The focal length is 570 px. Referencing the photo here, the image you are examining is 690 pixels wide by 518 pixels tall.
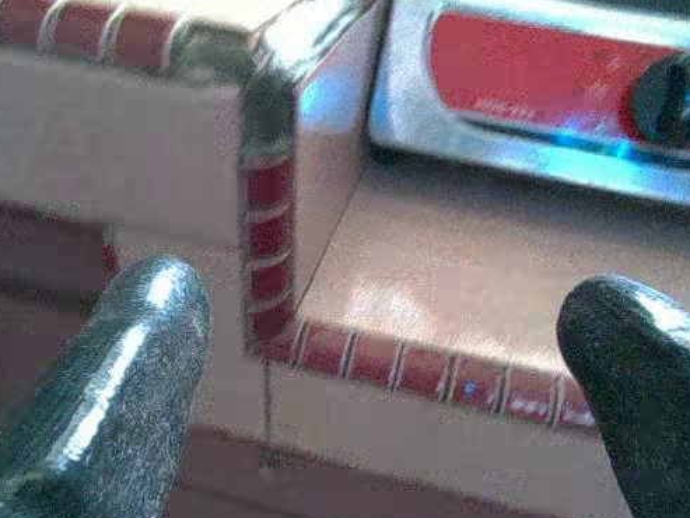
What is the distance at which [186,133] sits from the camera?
0.17 m

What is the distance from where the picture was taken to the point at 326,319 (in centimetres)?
22.8

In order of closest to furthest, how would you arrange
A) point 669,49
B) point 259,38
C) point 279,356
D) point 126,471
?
point 126,471 → point 259,38 → point 279,356 → point 669,49

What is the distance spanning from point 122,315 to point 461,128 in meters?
0.24

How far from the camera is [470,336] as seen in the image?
227mm

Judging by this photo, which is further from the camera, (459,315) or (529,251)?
(529,251)

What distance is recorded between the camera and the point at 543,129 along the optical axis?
0.28m

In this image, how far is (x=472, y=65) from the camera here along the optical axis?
0.919 ft

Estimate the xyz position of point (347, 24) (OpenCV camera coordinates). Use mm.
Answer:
(1, -91, 221)

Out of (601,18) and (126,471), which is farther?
(601,18)

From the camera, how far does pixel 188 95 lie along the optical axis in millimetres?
159

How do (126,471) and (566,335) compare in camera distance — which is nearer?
(126,471)

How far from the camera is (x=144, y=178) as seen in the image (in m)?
0.18

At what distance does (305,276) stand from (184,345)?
14.8cm

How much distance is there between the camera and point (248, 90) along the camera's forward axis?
0.522 feet

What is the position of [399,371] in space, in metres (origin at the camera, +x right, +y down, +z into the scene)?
(0.021, 0.043, 0.216)

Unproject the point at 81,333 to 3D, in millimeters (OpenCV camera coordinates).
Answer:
(-35, 10, 75)

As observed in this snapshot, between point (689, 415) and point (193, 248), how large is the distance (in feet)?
0.52

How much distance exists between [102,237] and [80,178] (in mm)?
24

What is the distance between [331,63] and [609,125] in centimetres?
15.0

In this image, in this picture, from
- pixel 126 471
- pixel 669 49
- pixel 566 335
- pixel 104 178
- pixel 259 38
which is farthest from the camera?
pixel 669 49

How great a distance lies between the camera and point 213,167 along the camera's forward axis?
171 millimetres

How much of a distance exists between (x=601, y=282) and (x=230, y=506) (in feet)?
1.24
